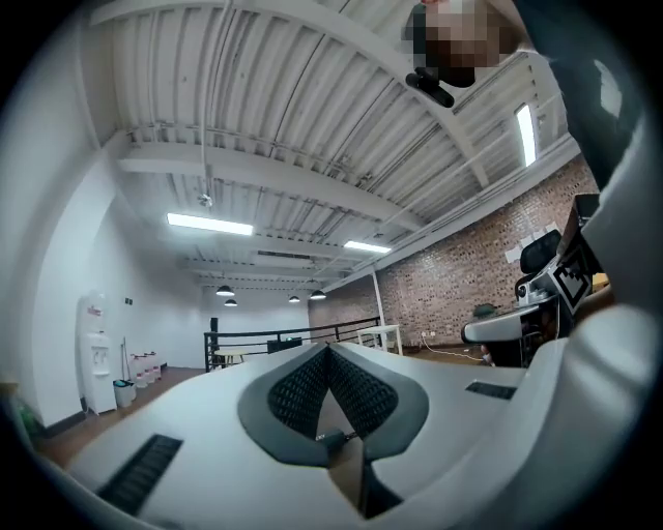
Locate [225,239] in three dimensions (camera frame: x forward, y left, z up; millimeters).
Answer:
(2707, 2065, 419)

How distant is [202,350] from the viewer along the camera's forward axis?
4098 millimetres

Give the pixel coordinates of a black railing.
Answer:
[260, 339]

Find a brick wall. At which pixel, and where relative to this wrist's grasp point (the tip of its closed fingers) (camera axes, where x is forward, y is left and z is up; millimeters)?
(456, 281), offset (2669, -2654, -374)

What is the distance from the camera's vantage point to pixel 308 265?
4.27 metres

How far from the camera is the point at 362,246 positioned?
2.96 metres

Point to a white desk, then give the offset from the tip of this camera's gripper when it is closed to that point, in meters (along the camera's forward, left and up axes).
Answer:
(382,334), offset (2.620, -0.981, -1.360)

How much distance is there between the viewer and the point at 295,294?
615.4cm

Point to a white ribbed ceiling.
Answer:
(312, 115)

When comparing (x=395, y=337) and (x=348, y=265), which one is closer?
(x=395, y=337)

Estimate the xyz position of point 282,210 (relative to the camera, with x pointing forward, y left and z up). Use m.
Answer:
(2.552, 0.834, 0.868)

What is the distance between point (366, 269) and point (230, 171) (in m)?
4.36

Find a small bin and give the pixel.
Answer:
(125, 392)

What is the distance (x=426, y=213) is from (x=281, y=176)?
3026 mm

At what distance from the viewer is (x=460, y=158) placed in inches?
65.55

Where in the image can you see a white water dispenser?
[98,351]

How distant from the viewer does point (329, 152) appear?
1662mm

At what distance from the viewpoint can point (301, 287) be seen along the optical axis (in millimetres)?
6184

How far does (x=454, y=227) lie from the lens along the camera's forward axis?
2884mm

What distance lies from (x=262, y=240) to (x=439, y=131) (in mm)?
3478

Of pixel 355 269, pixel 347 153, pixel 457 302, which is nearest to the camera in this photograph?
pixel 347 153

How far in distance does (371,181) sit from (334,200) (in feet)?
2.29

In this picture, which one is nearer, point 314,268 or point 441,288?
point 441,288
